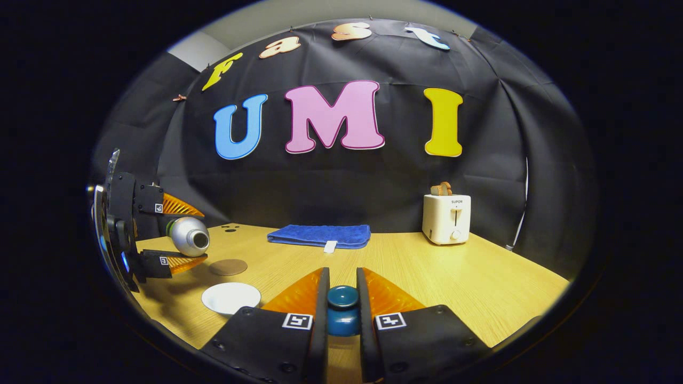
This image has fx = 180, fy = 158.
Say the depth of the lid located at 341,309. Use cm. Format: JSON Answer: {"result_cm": 8.9}
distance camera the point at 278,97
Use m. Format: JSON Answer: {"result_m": 0.594}
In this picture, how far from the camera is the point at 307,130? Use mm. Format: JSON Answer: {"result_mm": 613}
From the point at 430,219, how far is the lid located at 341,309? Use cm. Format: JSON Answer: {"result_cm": 50.0}
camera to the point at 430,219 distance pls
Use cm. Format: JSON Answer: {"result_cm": 49.9}
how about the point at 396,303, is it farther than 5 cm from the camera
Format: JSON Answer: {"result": true}
